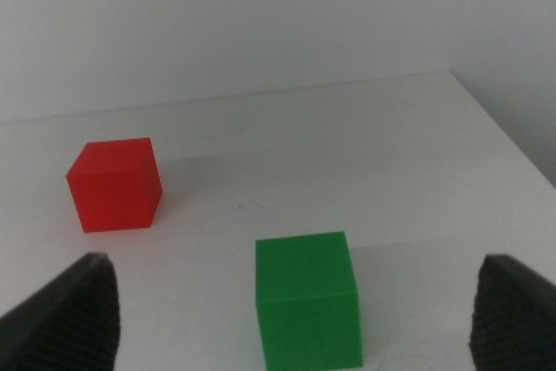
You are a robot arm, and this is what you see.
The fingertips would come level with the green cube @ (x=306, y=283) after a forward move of 0.142 m.
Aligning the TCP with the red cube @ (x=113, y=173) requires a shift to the left.
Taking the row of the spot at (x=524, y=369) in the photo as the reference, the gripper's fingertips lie above it.
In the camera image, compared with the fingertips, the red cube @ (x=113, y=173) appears higher.
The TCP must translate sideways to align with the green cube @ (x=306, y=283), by 0.014 m right.
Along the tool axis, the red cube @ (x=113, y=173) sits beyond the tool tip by 0.278 m.
